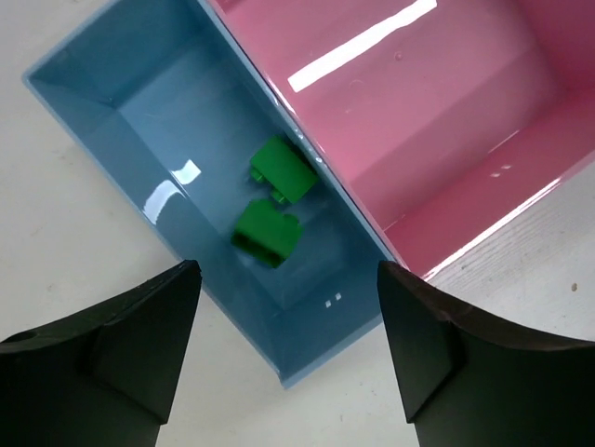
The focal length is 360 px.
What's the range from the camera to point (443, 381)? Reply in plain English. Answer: Looking through the camera, point (443, 381) is about 8.0 centimetres away.
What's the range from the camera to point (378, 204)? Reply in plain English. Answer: Looking through the camera, point (378, 204) is about 22.3 centimetres away.
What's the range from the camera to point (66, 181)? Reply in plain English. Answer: Looking through the camera, point (66, 181) is about 21.4 centimetres away.
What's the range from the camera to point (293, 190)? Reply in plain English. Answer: Looking through the camera, point (293, 190) is about 18.7 centimetres away.
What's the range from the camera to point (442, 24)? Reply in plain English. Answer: Looking through the camera, point (442, 24) is about 20.4 centimetres away.
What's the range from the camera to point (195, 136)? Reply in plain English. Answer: Looking through the camera, point (195, 136) is about 20.9 centimetres away.
